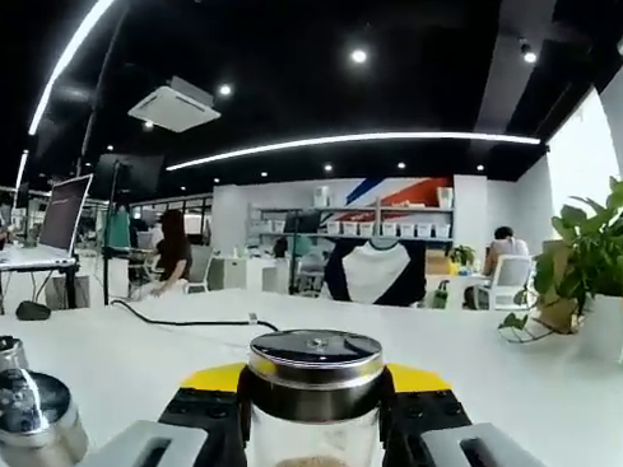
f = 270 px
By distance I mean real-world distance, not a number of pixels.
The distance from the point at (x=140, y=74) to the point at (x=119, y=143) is 2.16 m.
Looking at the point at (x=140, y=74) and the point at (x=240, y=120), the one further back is the point at (x=240, y=120).
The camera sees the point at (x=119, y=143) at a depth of 3.80 m.
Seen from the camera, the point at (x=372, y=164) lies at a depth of 5.29 m.
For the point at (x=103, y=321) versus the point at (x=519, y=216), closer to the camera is the point at (x=103, y=321).
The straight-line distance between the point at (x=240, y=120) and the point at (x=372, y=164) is 2.78 m.
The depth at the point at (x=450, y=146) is 4.16 m.
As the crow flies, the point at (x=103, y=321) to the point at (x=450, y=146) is 5.04 m.
